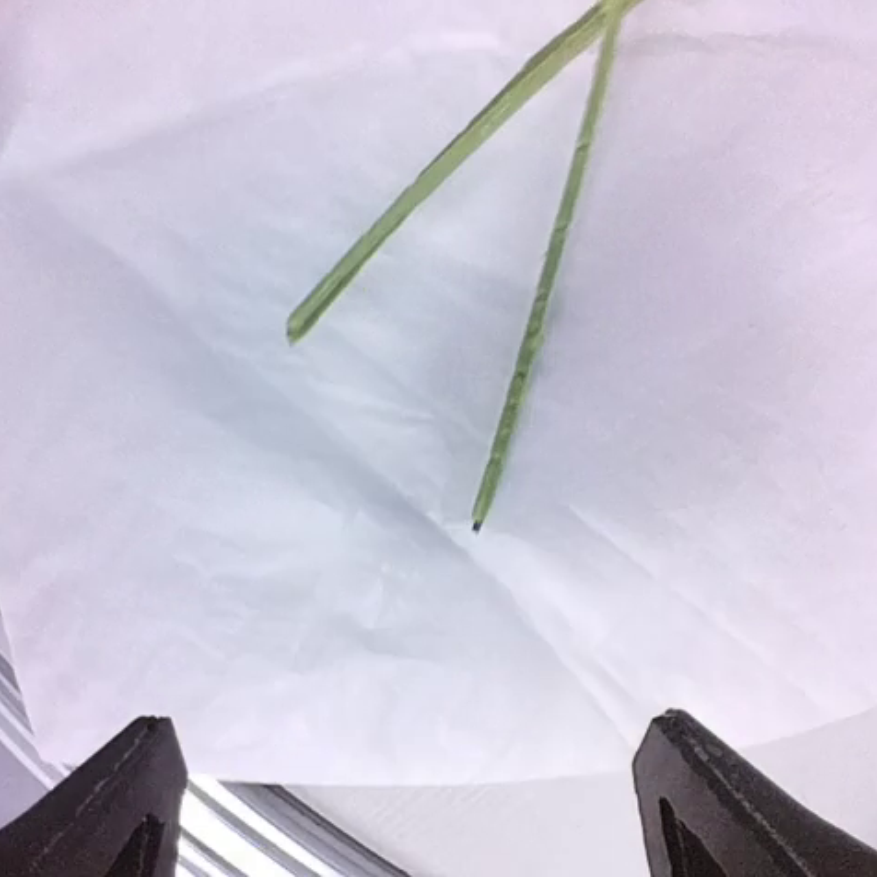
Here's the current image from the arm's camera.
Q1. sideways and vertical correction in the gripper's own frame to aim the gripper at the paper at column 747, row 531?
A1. Right by 11.6 cm, down by 3.0 cm.

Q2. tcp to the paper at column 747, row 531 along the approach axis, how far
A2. 10.1 cm.

